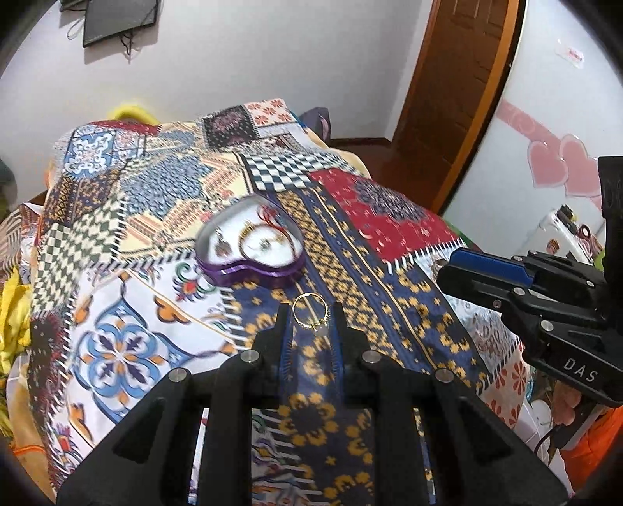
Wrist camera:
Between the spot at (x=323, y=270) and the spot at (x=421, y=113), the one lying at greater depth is the spot at (x=421, y=113).
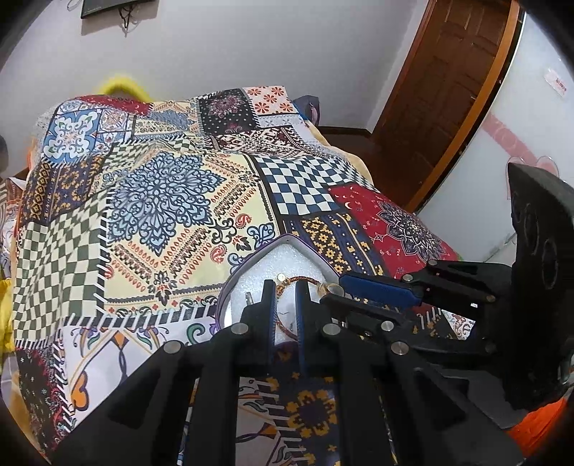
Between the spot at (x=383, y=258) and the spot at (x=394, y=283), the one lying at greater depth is the spot at (x=383, y=258).
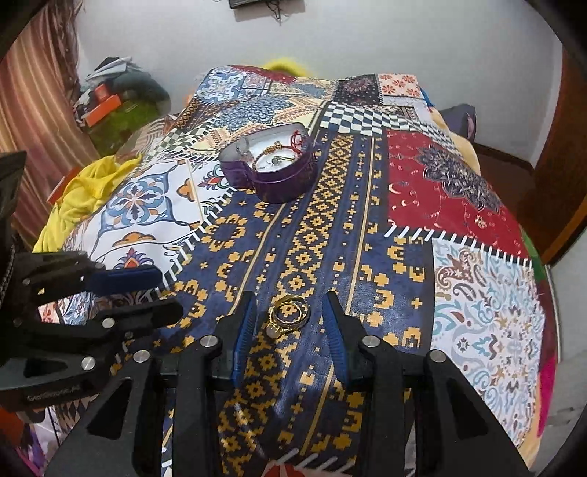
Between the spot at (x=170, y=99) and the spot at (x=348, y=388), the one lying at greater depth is the spot at (x=170, y=99).
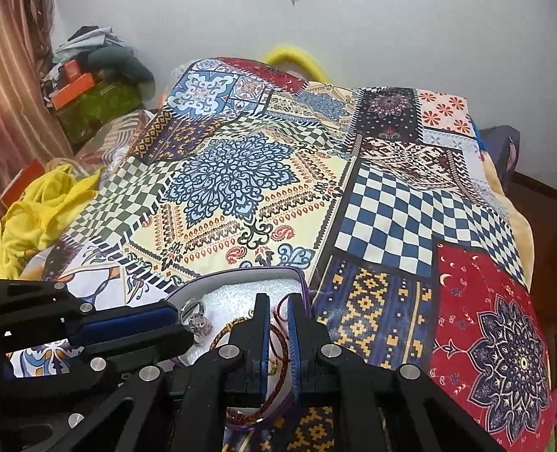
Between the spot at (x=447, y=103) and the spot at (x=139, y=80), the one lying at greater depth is the spot at (x=139, y=80).
